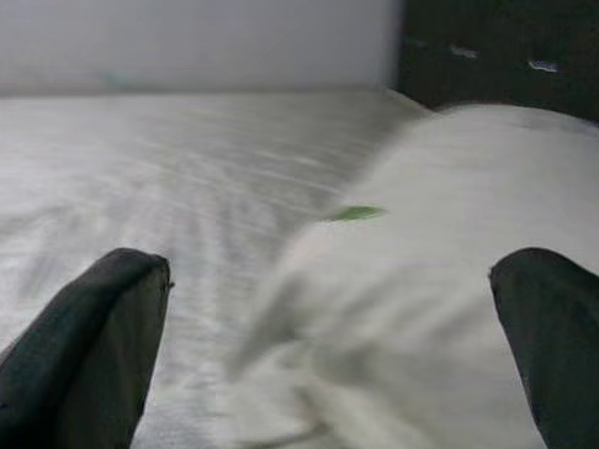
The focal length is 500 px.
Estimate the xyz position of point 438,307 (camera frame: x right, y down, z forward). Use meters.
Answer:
(0.096, 0.058, 0.346)

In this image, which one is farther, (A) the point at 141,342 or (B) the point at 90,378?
(A) the point at 141,342

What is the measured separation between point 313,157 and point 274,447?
0.66 meters

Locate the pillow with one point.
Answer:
[480,312]

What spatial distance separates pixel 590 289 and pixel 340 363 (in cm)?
32.0

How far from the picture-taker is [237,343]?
0.42 m

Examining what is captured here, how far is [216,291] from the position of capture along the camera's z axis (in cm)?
56.1

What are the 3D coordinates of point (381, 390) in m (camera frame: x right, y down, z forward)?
(0.061, 0.124, 0.370)

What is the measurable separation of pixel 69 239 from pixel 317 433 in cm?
44.6

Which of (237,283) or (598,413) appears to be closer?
(598,413)

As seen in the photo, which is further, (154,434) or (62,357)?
(154,434)

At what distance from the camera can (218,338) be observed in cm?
49.1

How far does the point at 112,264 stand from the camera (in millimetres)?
86

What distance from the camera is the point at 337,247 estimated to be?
0.40m

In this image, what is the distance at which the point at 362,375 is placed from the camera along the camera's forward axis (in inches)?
14.81

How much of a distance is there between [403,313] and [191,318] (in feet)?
0.82

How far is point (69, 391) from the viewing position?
6.0cm

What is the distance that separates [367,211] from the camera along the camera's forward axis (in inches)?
16.71
